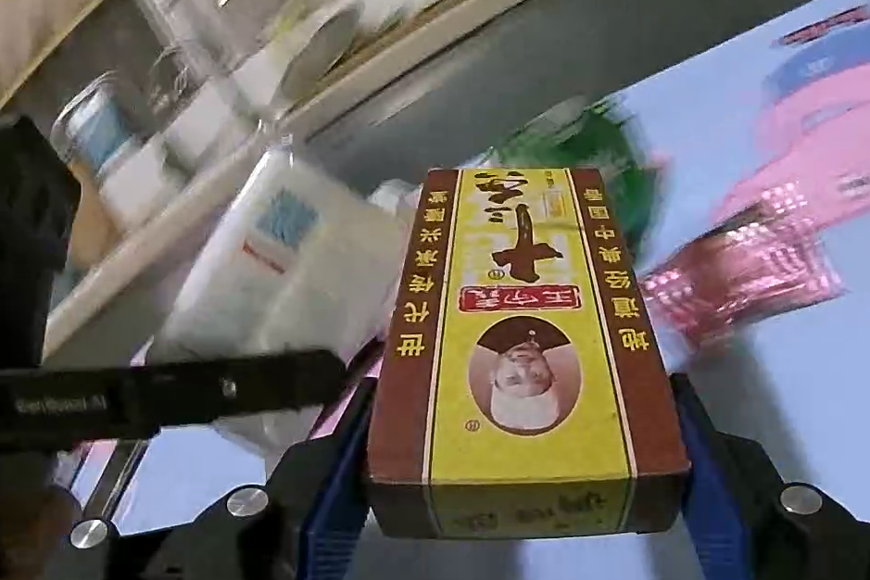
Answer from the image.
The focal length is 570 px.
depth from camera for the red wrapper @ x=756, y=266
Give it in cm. 22.0 cm
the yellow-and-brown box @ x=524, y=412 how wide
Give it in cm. 6.1 cm
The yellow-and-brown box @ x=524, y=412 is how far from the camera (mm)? 111 mm
